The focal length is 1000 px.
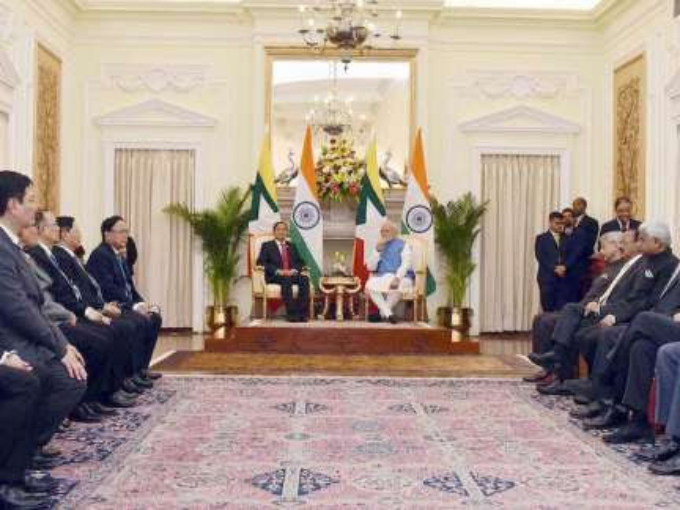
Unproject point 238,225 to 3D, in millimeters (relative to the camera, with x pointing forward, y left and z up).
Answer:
(12436, 1262, 362)

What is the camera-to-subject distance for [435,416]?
6344mm

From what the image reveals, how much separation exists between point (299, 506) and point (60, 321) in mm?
2567

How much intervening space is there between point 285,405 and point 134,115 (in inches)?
275

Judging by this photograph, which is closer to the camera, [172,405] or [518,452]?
[518,452]

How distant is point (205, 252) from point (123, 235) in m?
5.11

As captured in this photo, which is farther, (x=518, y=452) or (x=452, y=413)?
(x=452, y=413)

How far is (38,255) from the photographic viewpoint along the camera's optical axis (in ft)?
20.4

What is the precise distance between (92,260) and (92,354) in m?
1.52

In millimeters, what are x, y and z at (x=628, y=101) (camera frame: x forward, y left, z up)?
(11804, -3439, 1827)

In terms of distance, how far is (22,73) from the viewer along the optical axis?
10747 millimetres

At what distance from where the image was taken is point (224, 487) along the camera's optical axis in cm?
434

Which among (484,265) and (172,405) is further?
(484,265)

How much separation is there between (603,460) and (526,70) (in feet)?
28.2

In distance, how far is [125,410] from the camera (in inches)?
256

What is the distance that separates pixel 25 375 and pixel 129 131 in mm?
9058

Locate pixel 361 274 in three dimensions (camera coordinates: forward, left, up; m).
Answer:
(11.45, -0.24, -0.23)

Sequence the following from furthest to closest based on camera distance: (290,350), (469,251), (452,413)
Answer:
(469,251) > (290,350) > (452,413)

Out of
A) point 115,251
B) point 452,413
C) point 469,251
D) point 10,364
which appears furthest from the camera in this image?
point 469,251

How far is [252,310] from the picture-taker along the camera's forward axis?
455 inches

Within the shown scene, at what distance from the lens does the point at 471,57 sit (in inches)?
505

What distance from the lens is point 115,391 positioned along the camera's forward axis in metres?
6.77

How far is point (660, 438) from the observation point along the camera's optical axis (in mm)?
5805
